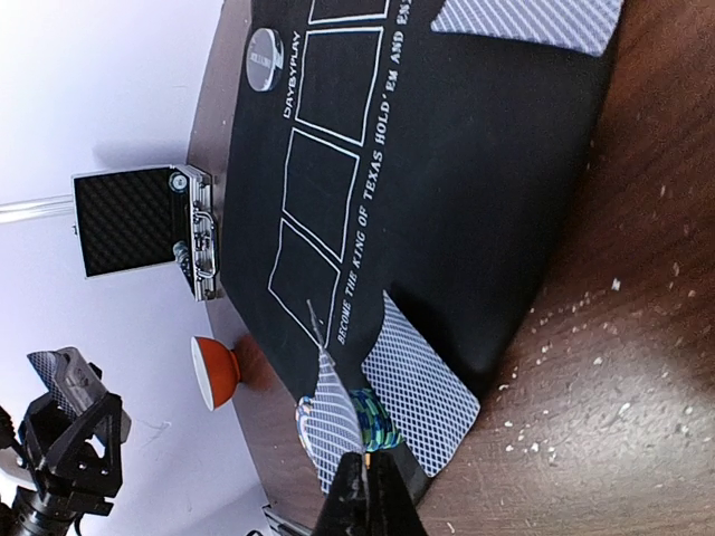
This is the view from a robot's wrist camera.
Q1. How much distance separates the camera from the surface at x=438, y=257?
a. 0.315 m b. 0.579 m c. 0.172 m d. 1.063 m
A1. c

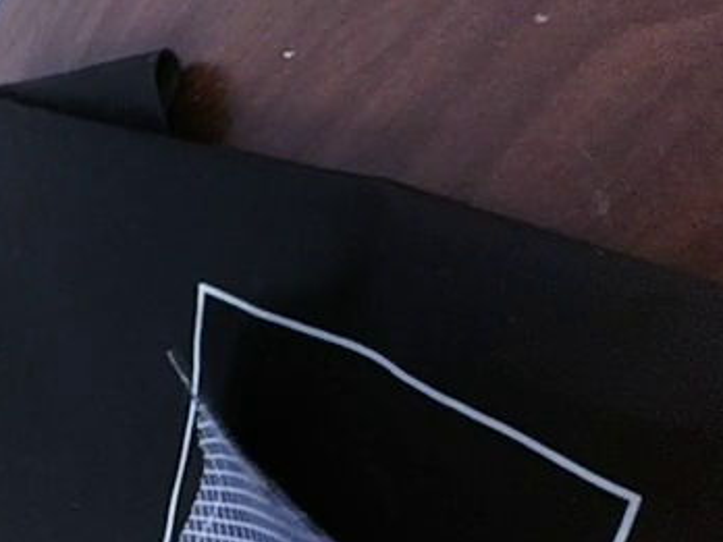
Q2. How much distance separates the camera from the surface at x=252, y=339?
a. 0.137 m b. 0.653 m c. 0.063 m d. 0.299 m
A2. a

